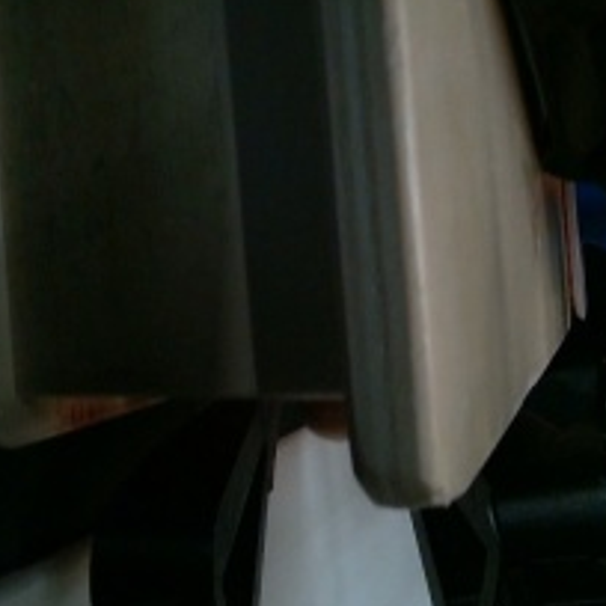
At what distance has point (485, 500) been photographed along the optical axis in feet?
0.245

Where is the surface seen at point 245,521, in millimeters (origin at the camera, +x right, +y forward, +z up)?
(-14, 113, -39)

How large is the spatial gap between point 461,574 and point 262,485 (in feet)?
0.163

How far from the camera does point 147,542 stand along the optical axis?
7.3cm

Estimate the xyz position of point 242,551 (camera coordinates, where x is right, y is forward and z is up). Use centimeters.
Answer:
(-1.4, 11.0, -4.4)

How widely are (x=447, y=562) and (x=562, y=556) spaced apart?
1.50 inches

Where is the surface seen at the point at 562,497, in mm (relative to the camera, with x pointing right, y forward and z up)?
(41, 71, -23)

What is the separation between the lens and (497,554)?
7.2 cm

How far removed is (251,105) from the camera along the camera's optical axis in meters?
0.068

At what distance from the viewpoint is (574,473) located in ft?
0.241

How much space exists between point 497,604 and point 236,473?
47 millimetres

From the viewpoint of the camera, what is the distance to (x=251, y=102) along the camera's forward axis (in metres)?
0.068

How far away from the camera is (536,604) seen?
2.69 inches

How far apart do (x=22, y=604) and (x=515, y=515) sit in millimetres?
115

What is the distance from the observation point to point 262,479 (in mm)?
119

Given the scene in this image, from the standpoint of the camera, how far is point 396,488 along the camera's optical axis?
47mm
